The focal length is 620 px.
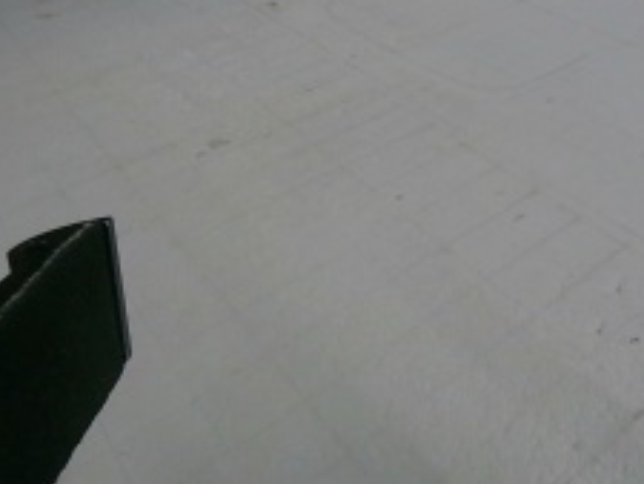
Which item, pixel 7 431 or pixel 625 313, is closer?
pixel 7 431

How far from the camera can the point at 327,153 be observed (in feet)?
0.842

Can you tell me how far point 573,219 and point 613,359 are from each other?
6.0 cm

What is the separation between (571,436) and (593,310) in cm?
4.5

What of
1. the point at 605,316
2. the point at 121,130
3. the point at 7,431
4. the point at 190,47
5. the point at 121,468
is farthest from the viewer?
the point at 190,47

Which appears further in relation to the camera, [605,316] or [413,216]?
[413,216]

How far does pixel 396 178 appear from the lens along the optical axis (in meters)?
0.243

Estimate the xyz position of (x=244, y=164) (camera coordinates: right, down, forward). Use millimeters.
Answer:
(-31, -32, 255)

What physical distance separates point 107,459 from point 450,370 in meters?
0.095

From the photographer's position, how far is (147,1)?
0.382 metres

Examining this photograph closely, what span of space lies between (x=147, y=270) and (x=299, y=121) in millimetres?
101

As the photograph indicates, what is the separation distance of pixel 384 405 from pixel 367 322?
0.095 feet

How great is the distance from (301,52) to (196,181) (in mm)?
113

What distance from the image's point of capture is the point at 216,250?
0.220 m

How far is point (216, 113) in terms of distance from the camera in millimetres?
285

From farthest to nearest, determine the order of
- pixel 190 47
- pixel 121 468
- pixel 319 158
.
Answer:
pixel 190 47 > pixel 319 158 > pixel 121 468

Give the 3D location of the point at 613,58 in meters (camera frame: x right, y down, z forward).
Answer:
(0.147, -0.092, 0.302)

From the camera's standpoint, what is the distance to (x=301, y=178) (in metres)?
0.246

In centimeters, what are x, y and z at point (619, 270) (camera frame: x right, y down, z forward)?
(9.8, 0.9, 20.0)

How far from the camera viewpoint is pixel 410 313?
0.194 metres

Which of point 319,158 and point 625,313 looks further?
point 319,158

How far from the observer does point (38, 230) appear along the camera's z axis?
0.233 metres

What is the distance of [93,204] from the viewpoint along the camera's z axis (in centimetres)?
24.2
